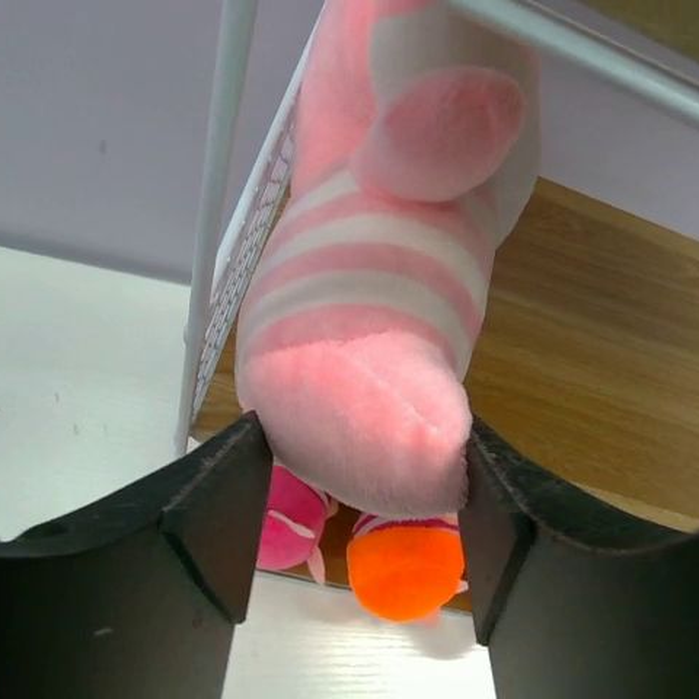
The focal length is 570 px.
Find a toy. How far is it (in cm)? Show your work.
Pixel: (418, 130)
Edge pixels: (252, 279), (481, 322)
Span in pixels = sqrt((481 - 252)^2 + (322 - 279)^2) = 233 px
Physical span: about 5.7 cm
Distance from the camera = focal length * physical span / span in pixels = 570 * 5.7 / 233 = 13.9 cm
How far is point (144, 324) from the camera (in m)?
0.455
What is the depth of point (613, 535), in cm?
6.8
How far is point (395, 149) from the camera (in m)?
0.131
